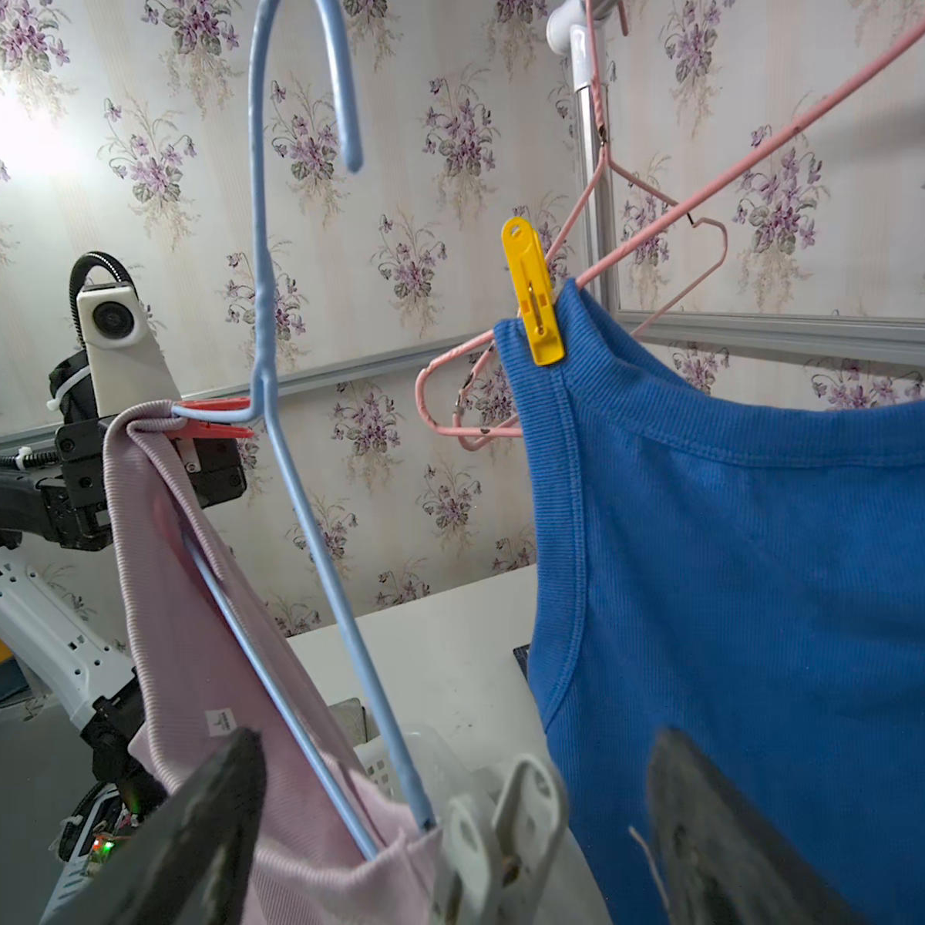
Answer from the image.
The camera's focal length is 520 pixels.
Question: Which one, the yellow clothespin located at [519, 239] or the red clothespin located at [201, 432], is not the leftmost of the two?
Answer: the yellow clothespin

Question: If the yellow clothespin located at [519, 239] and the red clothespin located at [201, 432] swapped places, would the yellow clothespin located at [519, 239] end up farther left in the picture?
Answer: yes

